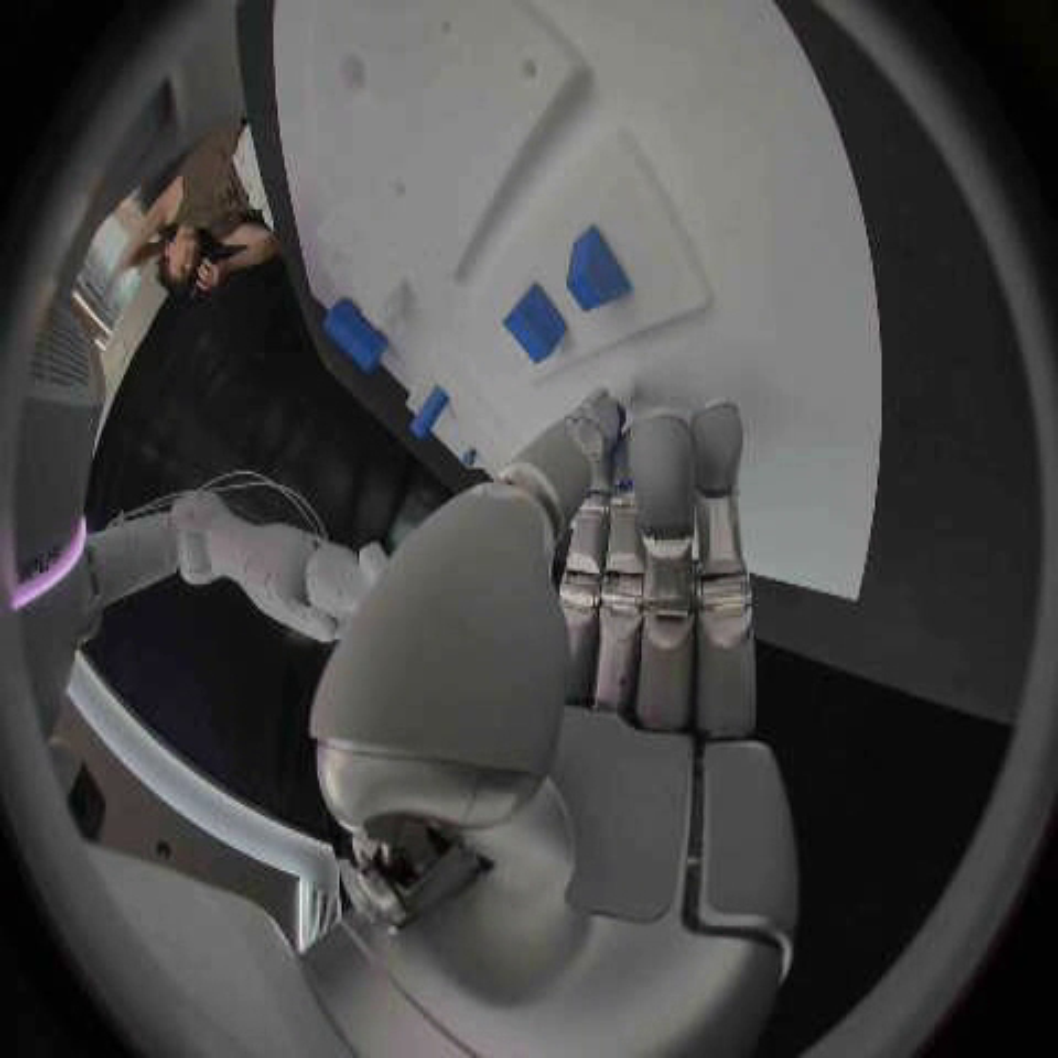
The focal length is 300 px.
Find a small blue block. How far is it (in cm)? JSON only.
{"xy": [534, 320], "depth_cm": 10.6}
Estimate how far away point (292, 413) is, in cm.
60.1
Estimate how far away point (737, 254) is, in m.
0.061
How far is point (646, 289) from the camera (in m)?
0.082
